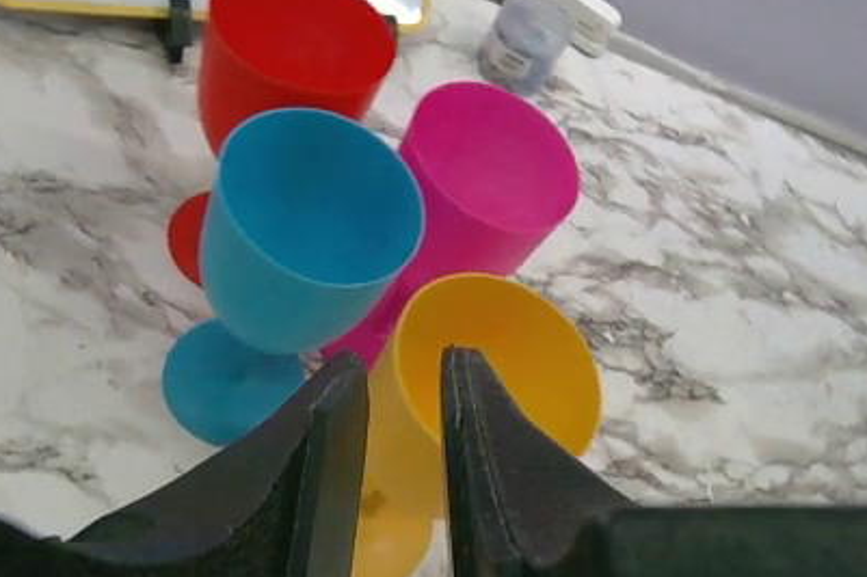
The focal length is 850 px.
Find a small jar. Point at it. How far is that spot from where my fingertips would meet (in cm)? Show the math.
Where the fingertips would meet: at (403, 365), depth ≈ 14.9 cm
Small jar: at (530, 33), depth ≈ 63.3 cm
Forward = object depth − fingertip depth = 63.3 − 14.9 = 48.4 cm
Right of the fingertips ≈ 7.2 cm
Down from the fingertips ≈ -18.8 cm
Total distance = √(forward² + right² + down²) = √(48.4² + 7.2² + (-18.8)²) = 52.4 cm
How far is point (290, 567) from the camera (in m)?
0.076
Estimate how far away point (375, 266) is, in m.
0.358
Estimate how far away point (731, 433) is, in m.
0.558
